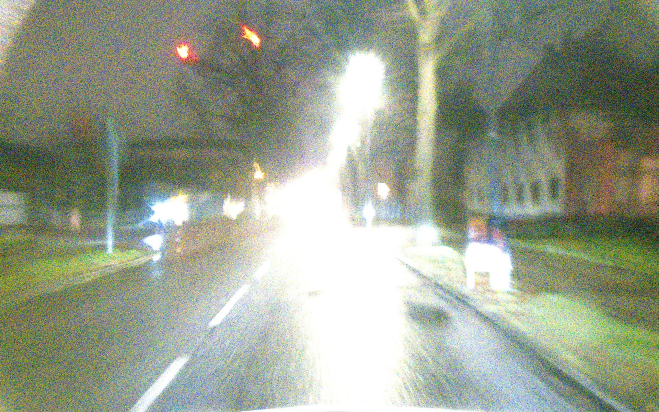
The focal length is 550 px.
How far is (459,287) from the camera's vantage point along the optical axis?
935 centimetres

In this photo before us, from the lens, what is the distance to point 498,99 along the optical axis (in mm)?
9031

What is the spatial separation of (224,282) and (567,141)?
29766 mm

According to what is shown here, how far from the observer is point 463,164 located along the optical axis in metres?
60.1

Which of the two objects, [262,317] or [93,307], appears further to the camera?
[93,307]

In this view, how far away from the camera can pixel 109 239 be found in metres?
14.9

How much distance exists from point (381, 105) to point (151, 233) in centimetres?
1930

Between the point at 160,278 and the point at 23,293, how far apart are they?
2722mm

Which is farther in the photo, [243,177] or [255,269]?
[243,177]

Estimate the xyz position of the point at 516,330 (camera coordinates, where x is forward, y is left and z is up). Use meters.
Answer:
(6.47, -2.12, -1.42)

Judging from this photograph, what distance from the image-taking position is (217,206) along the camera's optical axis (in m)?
46.7

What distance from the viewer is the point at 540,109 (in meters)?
40.1

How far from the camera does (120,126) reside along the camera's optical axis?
579 inches

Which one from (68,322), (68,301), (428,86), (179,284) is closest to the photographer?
(68,322)

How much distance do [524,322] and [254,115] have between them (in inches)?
1274

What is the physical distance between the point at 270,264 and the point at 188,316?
20.3 feet

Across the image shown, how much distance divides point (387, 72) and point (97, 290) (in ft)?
30.8

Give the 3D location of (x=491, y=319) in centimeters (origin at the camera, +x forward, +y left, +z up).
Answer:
(722, -204, -145)

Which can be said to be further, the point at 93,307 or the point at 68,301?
the point at 68,301

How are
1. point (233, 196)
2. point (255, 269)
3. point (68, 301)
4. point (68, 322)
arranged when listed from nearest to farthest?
point (68, 322) < point (68, 301) < point (255, 269) < point (233, 196)

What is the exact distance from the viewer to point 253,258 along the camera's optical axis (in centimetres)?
1500

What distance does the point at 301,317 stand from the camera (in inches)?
292

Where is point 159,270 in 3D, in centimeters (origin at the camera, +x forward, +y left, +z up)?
(1259, 400, -146)
